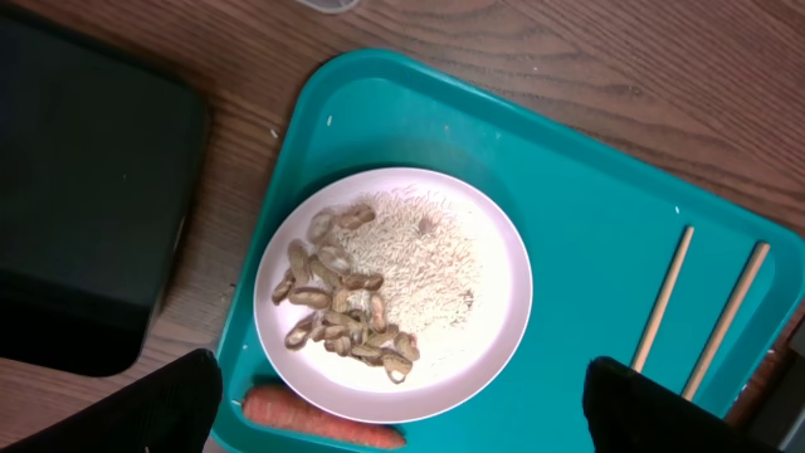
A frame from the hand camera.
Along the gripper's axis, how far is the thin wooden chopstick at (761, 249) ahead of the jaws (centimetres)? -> 20.7 centimetres
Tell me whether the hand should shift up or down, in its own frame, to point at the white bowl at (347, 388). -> down
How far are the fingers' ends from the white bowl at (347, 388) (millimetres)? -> 222 millimetres
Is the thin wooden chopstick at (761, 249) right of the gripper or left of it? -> right
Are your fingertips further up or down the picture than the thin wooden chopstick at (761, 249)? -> down
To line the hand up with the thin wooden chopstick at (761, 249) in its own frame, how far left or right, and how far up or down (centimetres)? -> right 28.1 centimetres, down 8.3 centimetres
